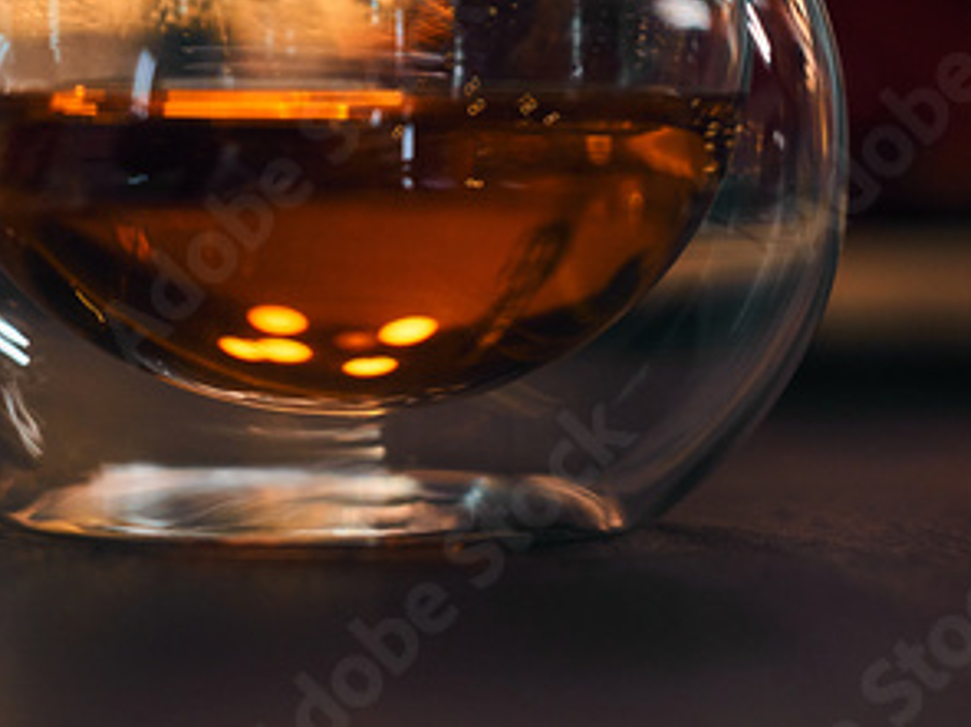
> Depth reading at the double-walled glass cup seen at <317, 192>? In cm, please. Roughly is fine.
I'd estimate 21 centimetres.
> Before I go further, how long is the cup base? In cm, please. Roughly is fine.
Roughly 4 centimetres.
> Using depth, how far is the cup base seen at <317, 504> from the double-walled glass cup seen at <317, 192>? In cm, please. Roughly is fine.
Around 2 centimetres.
